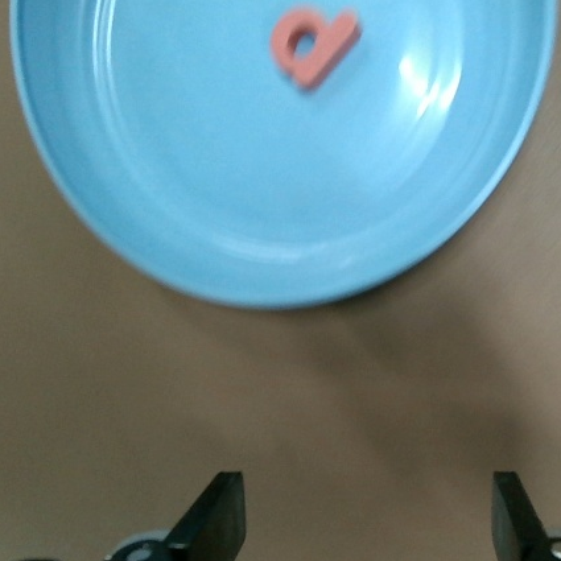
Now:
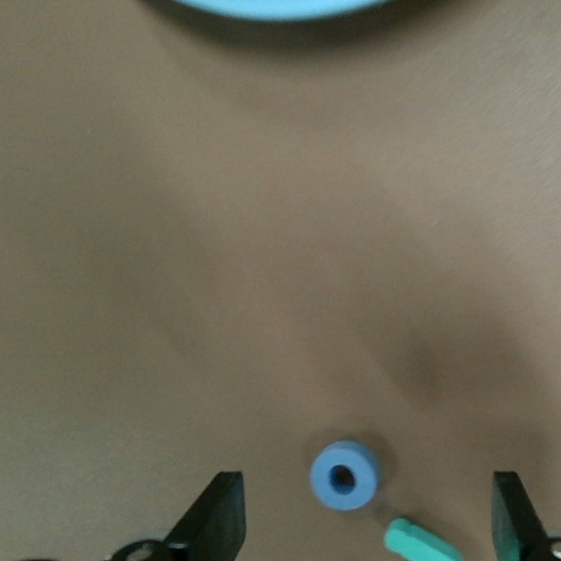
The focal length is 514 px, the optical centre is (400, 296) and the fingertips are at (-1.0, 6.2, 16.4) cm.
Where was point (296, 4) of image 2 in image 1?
[306, 292]
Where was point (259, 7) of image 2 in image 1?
[275, 297]
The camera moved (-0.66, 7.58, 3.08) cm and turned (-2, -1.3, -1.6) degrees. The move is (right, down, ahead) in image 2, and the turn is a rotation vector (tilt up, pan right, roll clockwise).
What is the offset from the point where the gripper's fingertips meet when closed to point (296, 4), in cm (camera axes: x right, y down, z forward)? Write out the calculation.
Same point in image 1: (306, 292)
Lens distortion: small
With the camera's turn undone = (306, 292) rotated by (2, 1.3, 1.6) degrees = (318, 272)
Disparity in y = 272 - 4 = 268 px
Pixels from centre = 272 - 296 = -24 px
Depth = (focal length * move down - pixels from centre * move ahead) / disparity = (514 * 7.58 - (-24) * 3.08) / 268 = (3896.12 - (-73.92)) / 268 = 3970.04 / 268 = 14.8 cm
Right of the camera = (x - centre x) * depth / focal length = (296 - 400) * 14.8 / 514 = -3.0 cm
Down from the camera = (y - centre y) * depth / focal length = (4 - 296) * 14.8 / 514 = -8.4 cm
From the fingertips = (right, down, depth) - fingertips = (-3.0, -8.4, 14.8) - (-1.0, 6.2, 16.4) = (-2.0, -14.6, -1.6) cm
Between the fingers? no
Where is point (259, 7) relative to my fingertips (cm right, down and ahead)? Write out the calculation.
Same point in image 1: (275, 297)
Lens distortion: small
With the camera's turn undone = (275, 297) rotated by (2, 1.3, 1.6) degrees = (287, 276)
Disparity in y = 276 - 7 = 269 px
Pixels from centre = 276 - 296 = -20 px
Depth = (focal length * move down - pixels from centre * move ahead) / disparity = (514 * 7.58 - (-20) * 3.08) / 269 = (3896.12 - (-61.6)) / 269 = 3957.72 / 269 = 14.7 cm
Right of the camera ~ -4.1 cm
Down from the camera ~ -8.4 cm
From the fingertips = (right, down, depth) - fingertips = (-4.1, -8.4, 14.7) - (-1.0, 6.2, 16.4) = (-3.1, -14.6, -1.7) cm
Between the fingers? no
